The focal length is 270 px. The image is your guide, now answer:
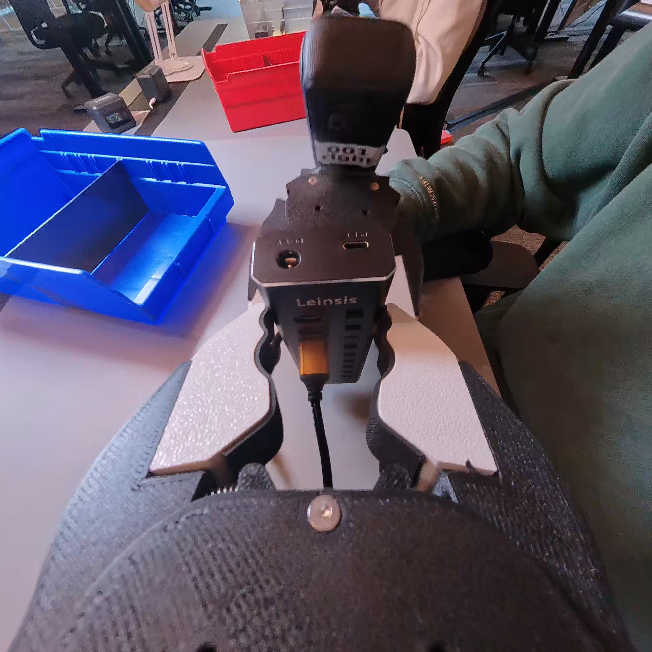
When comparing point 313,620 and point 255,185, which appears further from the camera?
point 255,185

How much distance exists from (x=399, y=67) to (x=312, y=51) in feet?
0.106

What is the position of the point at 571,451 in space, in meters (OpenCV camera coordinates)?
(0.180, 0.092, 0.201)

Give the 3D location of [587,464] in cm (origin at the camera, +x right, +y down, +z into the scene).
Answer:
(18.2, 9.6, 19.1)

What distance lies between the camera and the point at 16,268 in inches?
9.57

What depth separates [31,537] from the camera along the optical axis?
214 millimetres

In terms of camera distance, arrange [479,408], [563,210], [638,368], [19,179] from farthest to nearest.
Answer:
[19,179]
[563,210]
[638,368]
[479,408]

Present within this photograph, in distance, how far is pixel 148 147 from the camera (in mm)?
343

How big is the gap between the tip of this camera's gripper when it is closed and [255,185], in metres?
0.398

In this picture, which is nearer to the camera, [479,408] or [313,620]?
[313,620]

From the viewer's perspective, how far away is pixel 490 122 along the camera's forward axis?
317 millimetres

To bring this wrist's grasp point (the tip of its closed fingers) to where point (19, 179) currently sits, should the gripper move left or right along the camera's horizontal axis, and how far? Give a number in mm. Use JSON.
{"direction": "left", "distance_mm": 419}

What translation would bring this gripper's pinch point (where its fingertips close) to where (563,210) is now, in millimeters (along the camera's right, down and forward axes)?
(261, -118, 156)

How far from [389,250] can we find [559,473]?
0.230 m

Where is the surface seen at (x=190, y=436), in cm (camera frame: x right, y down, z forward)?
(-3.3, 2.7, 6.7)

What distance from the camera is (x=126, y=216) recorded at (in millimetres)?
390

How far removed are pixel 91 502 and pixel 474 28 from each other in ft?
3.331

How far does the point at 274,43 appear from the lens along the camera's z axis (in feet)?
2.193

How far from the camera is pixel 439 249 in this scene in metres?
0.327

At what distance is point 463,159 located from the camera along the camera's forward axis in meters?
0.300

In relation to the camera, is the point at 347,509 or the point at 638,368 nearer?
the point at 347,509

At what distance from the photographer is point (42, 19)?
7.172ft

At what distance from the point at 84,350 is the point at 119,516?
0.338 meters

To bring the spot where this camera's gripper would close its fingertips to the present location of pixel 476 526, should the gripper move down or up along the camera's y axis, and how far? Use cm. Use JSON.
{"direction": "down", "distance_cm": 4.5}

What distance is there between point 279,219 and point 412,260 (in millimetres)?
89

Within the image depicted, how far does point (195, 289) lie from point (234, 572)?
13.55 inches

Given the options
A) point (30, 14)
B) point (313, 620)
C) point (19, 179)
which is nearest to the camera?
point (313, 620)
